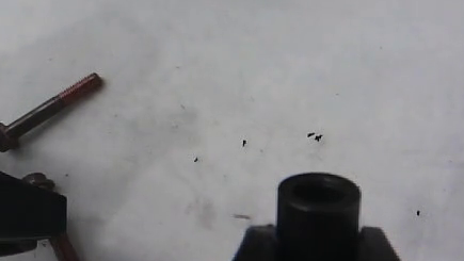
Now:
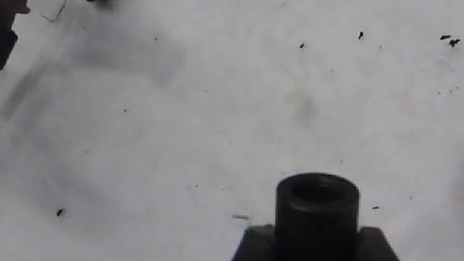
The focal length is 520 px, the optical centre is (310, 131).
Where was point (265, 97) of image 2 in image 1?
[170, 209]
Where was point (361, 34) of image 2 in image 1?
[244, 142]
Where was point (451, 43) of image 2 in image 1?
[316, 138]
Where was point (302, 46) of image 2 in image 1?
[196, 160]
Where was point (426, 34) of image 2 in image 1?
[296, 134]
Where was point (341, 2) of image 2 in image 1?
[224, 118]
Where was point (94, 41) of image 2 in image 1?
hidden
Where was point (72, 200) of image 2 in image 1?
out of view
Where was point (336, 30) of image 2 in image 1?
[223, 142]
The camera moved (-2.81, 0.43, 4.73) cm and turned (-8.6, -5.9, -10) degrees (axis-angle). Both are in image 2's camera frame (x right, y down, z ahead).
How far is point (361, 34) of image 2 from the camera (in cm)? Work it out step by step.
Same point in image 1: (244, 142)
Lens distortion: small
Without the rotation = (244, 142) rotated by (8.6, 5.9, 10) degrees = (303, 57)
Shift in x = 303 − 361 = -58 px
Pixels from centre = 303 − 310 = -7 px
Depth = (focal length × move right − pixels from centre × move ahead) / shift = (520 × (-2.81) − (-7) × 4.73) / (-58) = (-1461.2 − (-33.11)) / (-58) = -1428.09 / (-58) = 24.6 cm
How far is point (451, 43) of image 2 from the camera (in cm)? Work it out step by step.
Same point in image 1: (316, 138)
Lens distortion: small
Without the rotation = (316, 138) rotated by (8.6, 5.9, 10) degrees = (375, 65)
Shift in x = 375 − 451 = -76 px
Pixels from centre = 375 − 310 = 65 px
Depth = (focal length × move right − pixels from centre × move ahead) / shift = (520 × (-2.81) − 65 × 4.73) / (-76) = (-1461.2 − 307.45) / (-76) = -1768.65 / (-76) = 23.3 cm
